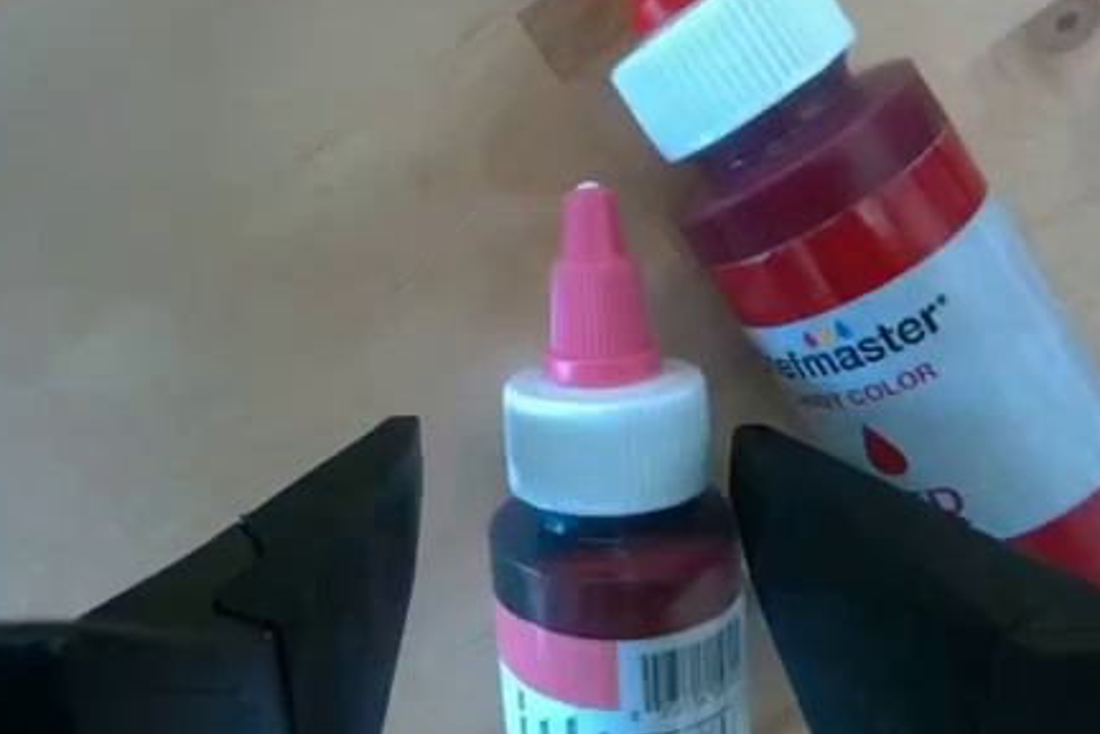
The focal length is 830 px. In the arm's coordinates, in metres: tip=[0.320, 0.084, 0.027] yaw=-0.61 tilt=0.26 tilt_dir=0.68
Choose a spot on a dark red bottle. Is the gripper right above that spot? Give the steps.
Dark red bottle: at (617, 579)
Going straight down, the gripper lands at: (580, 454)
Offset right in the picture ≈ 0.003 m
Offset up in the picture ≈ -0.011 m
Picture right, in the arm's axes = (cos(yaw), sin(yaw)) = (cos(-0.61), sin(-0.61)) = (0.820, -0.573)
Picture up, in the arm's axes = (-sin(yaw), cos(yaw)) = (0.573, 0.820)
Move = offset right × picture right + offset up × picture up = 0.003 × (0.820, -0.573) + (-0.011) × (0.573, 0.820) = (-0.004, -0.011) m
Target = tip + move = (0.320, 0.084) + (-0.004, -0.011) = (0.316, 0.073) m
Distance to move = √((-0.004)² + (-0.011)²) = 0.012 m
Lined up (within 0.02 m)? 0.012 < 0.02, so yes
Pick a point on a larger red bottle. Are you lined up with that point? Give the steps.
Larger red bottle: at (856, 240)
Going straight down, the gripper lands at: (580, 454)
Offset right in the picture ≈ 0.029 m
Offset up in the picture ≈ 0.029 m
Picture right, in the arm's axes = (cos(yaw), sin(yaw)) = (cos(-0.61), sin(-0.61)) = (0.820, -0.573)
Picture up, in the arm's axes = (-sin(yaw), cos(yaw)) = (0.573, 0.820)
Move = offset right × picture right + offset up × picture up = 0.029 × (0.820, -0.573) + 0.029 × (0.573, 0.820) = (0.040, 0.007) m
Target = tip + move = (0.320, 0.084) + (0.040, 0.007) = (0.360, 0.091) m
Distance to move = √(0.040² + 0.007²) = 0.041 m
Lined up (within 0.02 m)? 0.041 ≥ 0.02, so no
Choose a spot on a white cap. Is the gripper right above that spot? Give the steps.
White cap: at (765, 31)
Going straight down, the gripper lands at: (580, 454)
Offset right in the picture ≈ 0.019 m
Offset up in the picture ≈ 0.052 m
Picture right, in the arm's axes = (cos(yaw), sin(yaw)) = (cos(-0.61), sin(-0.61)) = (0.820, -0.573)
Picture up, in the arm's axes = (-sin(yaw), cos(yaw)) = (0.573, 0.820)
Move = offset right × picture right + offset up × picture up = 0.019 × (0.820, -0.573) + 0.052 × (0.573, 0.820) = (0.045, 0.032) m
Target = tip + move = (0.320, 0.084) + (0.045, 0.032) = (0.365, 0.116) m
Distance to move = √(0.045² + 0.032²) = 0.055 m
Lined up (within 0.02 m)? 0.055 ≥ 0.02, so no
